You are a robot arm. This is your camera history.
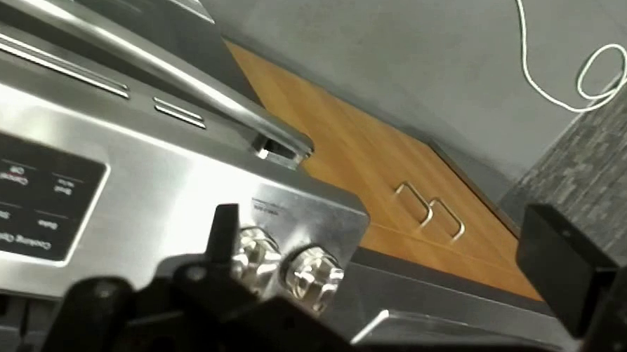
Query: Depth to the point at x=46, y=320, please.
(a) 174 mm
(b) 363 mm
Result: b
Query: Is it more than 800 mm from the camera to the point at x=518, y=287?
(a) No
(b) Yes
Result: b
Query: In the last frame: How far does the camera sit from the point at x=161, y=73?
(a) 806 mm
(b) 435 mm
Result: b
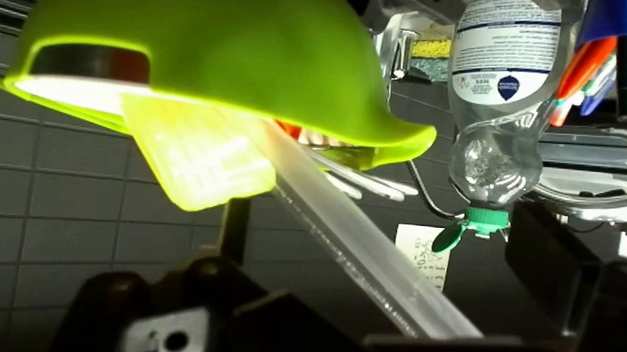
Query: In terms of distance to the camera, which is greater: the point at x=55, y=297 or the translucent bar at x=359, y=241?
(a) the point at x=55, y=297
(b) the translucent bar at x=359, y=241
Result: a
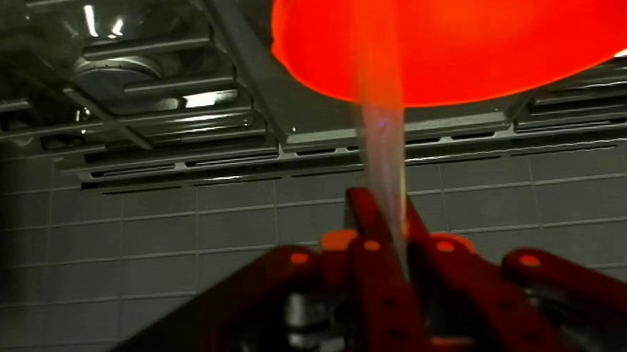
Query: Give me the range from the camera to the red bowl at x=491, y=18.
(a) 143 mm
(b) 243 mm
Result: b
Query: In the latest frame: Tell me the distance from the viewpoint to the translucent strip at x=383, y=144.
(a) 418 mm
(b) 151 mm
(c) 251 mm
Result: b
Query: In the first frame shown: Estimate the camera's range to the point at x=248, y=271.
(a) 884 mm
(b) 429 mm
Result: b
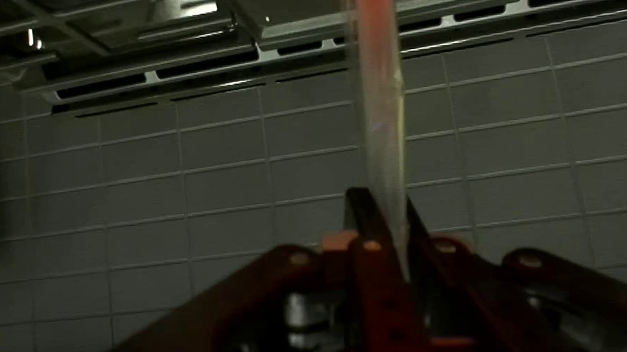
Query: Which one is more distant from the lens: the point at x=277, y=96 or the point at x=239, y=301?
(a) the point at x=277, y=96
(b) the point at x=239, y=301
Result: a
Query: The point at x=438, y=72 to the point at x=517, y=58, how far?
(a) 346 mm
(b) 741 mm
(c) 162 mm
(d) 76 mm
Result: d
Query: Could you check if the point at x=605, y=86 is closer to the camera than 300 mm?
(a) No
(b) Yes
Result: a
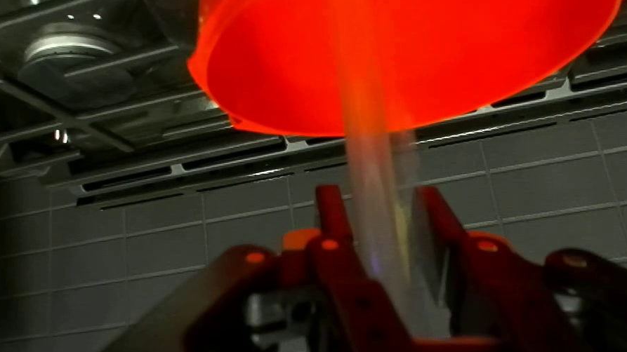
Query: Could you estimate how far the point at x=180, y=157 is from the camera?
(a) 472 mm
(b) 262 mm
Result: a
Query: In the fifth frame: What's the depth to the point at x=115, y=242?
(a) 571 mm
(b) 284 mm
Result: a
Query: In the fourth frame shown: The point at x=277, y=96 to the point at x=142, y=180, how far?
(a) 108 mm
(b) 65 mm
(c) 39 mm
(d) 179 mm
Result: d
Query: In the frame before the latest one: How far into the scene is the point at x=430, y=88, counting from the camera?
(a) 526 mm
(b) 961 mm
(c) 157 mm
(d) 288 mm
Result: a
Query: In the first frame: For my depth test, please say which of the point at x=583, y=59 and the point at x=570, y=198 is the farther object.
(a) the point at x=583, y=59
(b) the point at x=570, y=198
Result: b
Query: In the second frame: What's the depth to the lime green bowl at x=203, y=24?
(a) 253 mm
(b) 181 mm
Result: b
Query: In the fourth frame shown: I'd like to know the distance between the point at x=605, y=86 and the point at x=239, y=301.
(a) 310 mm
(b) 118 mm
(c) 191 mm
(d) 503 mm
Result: d
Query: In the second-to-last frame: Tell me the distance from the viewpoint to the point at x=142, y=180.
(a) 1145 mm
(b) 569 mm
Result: b
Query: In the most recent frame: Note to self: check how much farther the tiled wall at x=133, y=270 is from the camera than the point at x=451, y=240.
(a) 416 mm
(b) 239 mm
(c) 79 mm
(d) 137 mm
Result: a
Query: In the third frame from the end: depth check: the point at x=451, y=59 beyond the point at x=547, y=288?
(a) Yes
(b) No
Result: a
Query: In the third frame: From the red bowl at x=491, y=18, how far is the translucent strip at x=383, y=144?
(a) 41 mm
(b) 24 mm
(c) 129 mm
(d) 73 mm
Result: c
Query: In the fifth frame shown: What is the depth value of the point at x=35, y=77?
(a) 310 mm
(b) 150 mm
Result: a
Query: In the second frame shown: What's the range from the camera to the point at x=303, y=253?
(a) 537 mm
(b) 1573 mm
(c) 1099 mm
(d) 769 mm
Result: d
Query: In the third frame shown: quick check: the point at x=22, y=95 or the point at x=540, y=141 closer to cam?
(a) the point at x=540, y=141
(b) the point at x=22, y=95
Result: b
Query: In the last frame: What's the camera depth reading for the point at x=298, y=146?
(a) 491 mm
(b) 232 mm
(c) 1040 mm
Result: a
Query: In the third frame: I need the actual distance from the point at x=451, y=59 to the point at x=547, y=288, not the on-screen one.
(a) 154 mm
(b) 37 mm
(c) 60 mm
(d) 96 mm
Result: a
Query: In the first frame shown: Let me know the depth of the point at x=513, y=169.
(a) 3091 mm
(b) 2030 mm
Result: b
